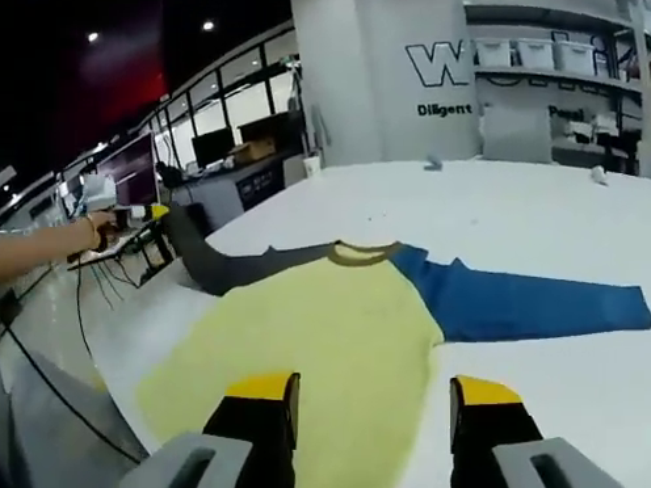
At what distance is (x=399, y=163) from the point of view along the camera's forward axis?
42.13 inches

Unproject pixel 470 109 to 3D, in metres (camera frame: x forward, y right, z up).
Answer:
(2.143, 1.324, 1.303)

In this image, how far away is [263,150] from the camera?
8.086 feet

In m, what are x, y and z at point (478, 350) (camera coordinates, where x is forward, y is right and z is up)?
(0.245, 0.158, -0.114)

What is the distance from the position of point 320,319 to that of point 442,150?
2.625 meters

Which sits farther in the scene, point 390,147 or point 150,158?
point 390,147

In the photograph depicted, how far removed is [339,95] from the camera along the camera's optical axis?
2452 mm

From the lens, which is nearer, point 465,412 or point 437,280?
point 465,412

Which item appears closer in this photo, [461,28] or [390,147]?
[461,28]

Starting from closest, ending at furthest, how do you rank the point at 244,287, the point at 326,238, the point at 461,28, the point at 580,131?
the point at 244,287 → the point at 326,238 → the point at 580,131 → the point at 461,28

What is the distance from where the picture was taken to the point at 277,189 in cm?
267.1

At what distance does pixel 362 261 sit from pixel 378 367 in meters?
0.217

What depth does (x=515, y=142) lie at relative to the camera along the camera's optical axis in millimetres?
1385

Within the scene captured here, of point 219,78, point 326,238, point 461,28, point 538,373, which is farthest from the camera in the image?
point 219,78

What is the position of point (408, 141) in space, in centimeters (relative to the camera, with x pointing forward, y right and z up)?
(259.8, 82.2, 106.1)

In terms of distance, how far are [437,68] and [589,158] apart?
5.276 feet

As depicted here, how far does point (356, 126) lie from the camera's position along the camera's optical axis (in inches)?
100.06

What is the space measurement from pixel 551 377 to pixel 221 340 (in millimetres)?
410

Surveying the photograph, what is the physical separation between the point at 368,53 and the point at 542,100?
5.677ft

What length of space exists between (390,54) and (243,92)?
8.262 ft

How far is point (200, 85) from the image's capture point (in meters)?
4.066

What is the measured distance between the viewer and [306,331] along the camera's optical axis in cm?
34.3

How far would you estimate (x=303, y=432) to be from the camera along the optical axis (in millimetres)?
216
